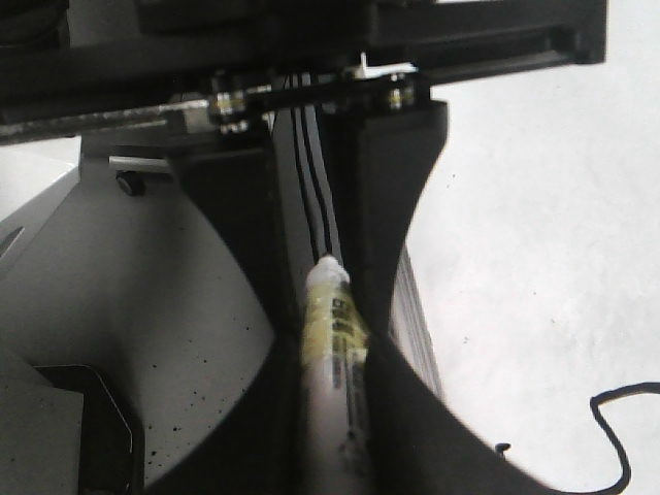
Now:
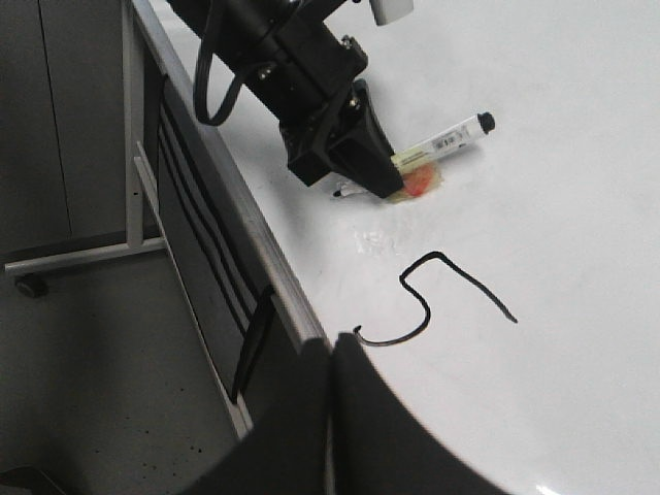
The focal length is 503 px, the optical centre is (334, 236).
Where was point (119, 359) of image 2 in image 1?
[195, 280]
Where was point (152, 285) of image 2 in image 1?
hidden
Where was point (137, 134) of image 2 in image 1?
hidden
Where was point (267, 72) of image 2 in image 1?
moved
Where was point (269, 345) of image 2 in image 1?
hidden
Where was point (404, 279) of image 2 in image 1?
[598, 406]
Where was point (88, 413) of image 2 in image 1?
[155, 324]
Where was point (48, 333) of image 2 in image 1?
[136, 235]
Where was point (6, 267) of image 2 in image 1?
[111, 160]
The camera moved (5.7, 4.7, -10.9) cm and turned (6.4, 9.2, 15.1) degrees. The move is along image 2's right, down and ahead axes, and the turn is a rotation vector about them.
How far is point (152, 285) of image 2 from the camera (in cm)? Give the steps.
In image 1: hidden, so can't triangulate
Depth by eye: about 134.1 cm
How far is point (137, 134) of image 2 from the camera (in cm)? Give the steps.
In image 1: hidden, so can't triangulate
Depth by eye: about 99.4 cm
